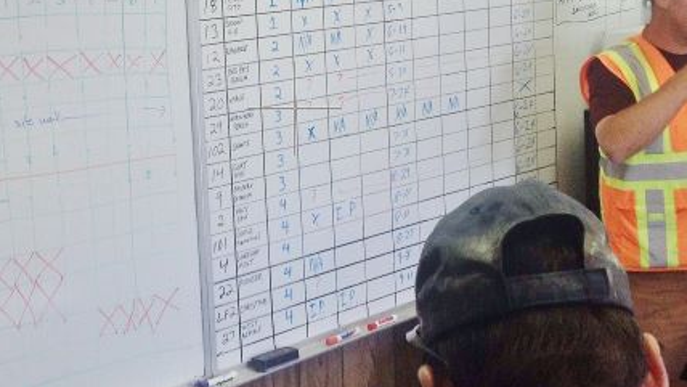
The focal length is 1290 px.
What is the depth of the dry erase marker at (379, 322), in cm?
326.7
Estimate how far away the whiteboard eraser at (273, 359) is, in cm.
294.7
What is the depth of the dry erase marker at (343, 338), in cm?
314.3
